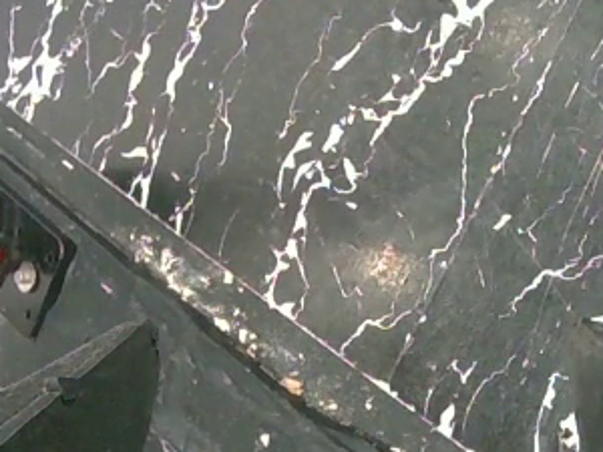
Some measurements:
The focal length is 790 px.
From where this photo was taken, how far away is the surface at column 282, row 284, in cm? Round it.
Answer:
~39 cm
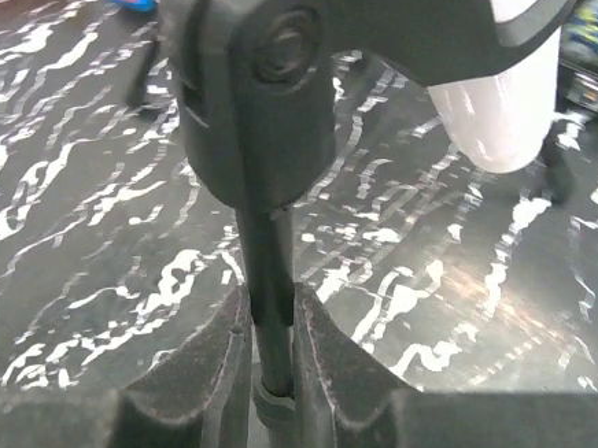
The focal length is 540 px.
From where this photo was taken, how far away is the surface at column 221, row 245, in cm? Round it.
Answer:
~40 cm
